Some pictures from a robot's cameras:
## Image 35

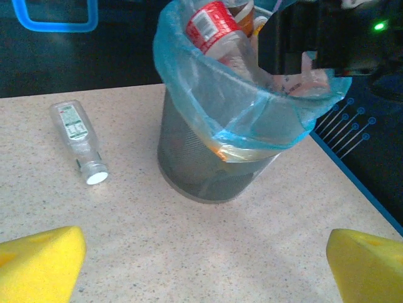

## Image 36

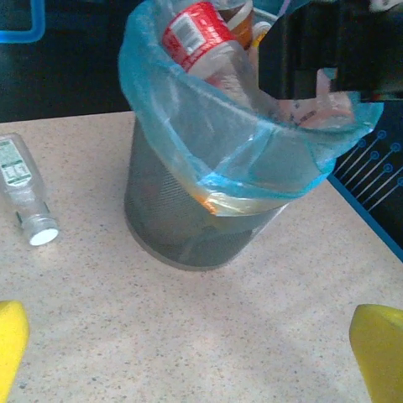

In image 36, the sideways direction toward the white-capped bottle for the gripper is left.
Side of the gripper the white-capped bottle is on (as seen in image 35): left
